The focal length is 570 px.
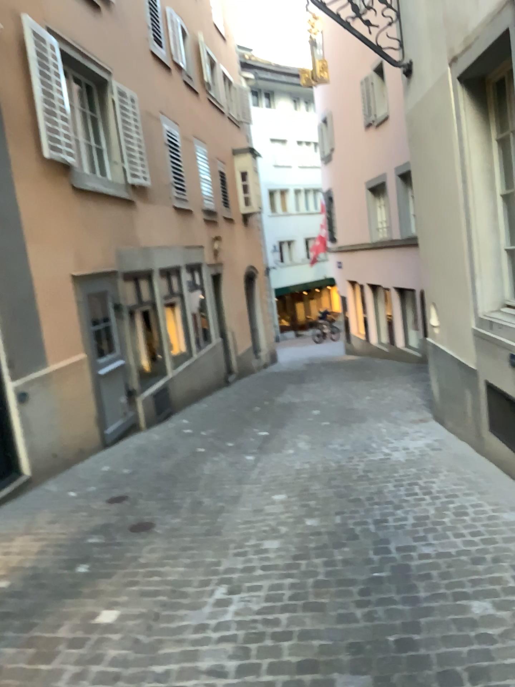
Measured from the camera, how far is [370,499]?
391 cm

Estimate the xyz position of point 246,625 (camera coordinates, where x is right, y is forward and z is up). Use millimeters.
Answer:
(-41, 2479, -1251)

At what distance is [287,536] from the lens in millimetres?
3434

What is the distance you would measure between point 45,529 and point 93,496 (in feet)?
2.26

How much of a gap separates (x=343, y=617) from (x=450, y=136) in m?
3.42

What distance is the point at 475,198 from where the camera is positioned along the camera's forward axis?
4.22m

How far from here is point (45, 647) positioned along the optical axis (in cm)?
251

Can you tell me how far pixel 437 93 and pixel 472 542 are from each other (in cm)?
328

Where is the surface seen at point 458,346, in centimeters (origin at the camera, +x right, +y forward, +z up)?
(167, 473, -8)

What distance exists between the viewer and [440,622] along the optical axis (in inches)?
90.7

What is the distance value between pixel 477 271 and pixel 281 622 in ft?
9.69

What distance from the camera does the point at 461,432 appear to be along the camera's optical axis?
494 centimetres

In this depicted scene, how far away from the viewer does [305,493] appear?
167 inches

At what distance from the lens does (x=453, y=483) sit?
398 centimetres

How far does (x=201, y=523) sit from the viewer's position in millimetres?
3867

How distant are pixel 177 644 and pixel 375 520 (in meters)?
1.53

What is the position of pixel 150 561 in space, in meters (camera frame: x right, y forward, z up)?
(-0.61, 3.32, -1.30)
